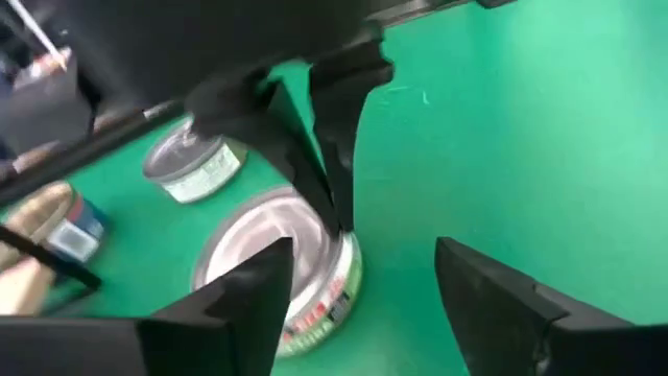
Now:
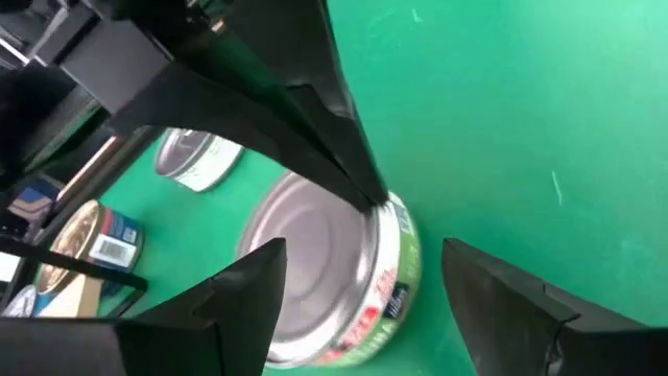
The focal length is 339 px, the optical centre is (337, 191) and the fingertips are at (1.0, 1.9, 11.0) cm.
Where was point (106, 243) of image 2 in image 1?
[68, 232]
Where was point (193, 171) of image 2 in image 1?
[182, 182]
